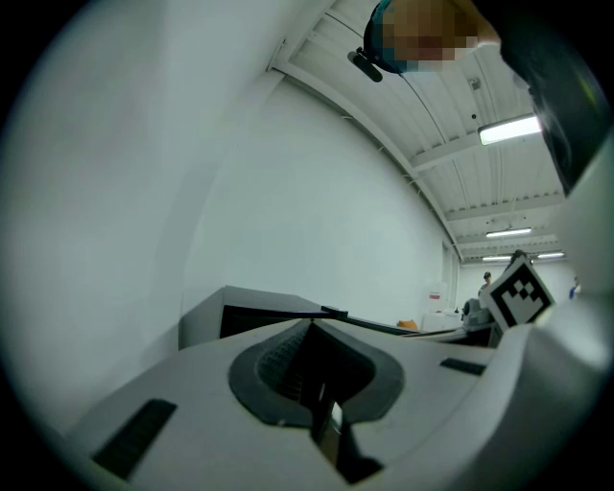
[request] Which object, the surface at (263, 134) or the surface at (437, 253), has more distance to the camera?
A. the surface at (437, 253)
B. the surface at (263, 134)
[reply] A.
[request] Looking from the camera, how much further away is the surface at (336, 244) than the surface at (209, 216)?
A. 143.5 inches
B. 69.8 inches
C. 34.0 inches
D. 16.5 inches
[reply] D.
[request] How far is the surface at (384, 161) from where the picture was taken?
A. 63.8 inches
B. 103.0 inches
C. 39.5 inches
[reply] A.
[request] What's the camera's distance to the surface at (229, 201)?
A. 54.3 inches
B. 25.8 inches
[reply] B.
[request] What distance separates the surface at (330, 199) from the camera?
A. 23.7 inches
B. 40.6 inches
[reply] B.
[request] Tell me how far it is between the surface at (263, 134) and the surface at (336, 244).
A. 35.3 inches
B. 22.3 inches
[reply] A.
